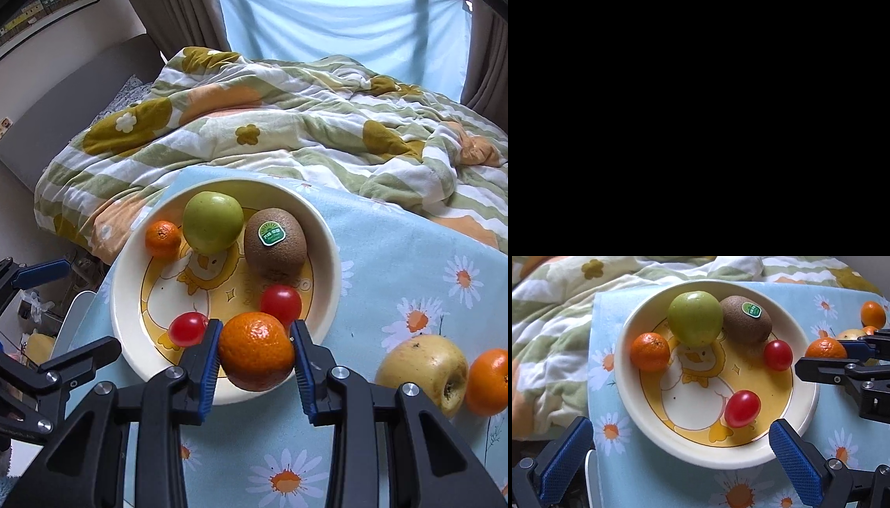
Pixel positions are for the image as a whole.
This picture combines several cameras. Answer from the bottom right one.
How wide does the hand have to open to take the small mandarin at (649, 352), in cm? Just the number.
3.6
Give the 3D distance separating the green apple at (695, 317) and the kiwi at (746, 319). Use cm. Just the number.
5.5
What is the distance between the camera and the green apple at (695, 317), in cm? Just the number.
18.4
